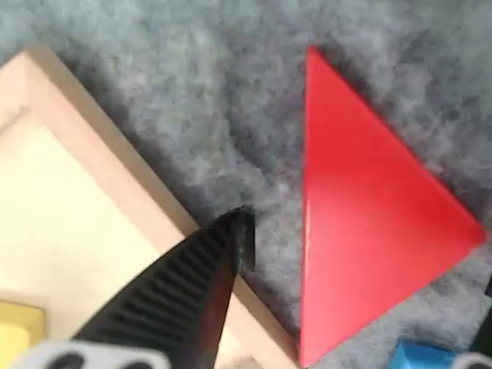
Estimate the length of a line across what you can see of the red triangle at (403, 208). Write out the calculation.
Real size ≈ 4.2 cm
Opposite edges: (303, 206), (468, 210)
Size in pixels = sqrt((468 - 303)^2 + (210 - 206)^2) = 165 px
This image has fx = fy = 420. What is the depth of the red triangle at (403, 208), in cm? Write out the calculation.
Distance = focal length * real size / size in pixels = 420 * 4.2 / 165 = 10.7 cm
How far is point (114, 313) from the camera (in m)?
0.083
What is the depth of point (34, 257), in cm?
13.2
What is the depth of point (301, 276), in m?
0.129
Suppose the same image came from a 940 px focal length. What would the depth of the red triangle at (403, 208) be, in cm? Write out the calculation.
Distance = focal length * real size / size in pixels = 940 * 4.2 / 165 = 23.9 cm
